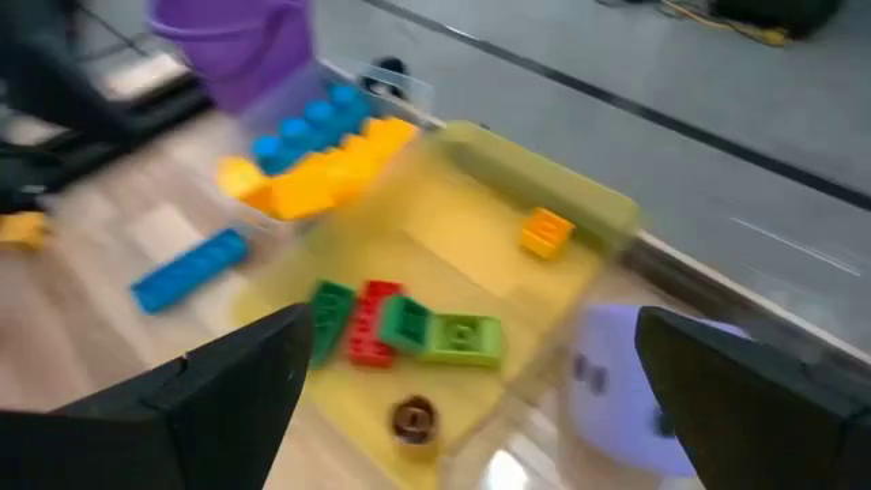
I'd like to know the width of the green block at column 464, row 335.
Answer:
3.6 cm wide.
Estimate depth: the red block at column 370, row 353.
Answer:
About 32.0 cm from the camera.
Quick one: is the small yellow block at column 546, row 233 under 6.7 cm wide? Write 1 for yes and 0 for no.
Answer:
1
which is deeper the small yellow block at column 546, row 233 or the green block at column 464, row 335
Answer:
It would be the small yellow block.
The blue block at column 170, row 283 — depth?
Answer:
Maybe 37.3 cm.
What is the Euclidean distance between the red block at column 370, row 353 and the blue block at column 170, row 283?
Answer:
Close to 19.1 cm.
